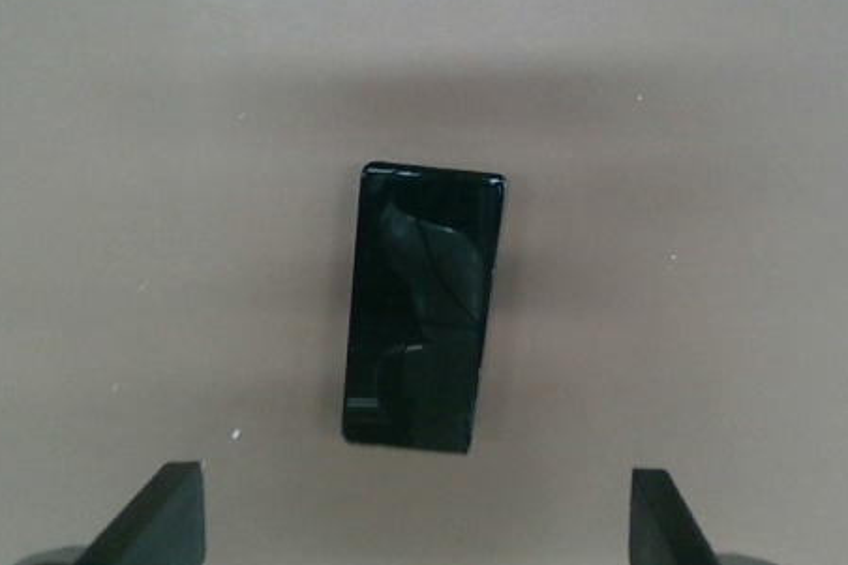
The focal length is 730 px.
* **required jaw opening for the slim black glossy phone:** 6.9 centimeters
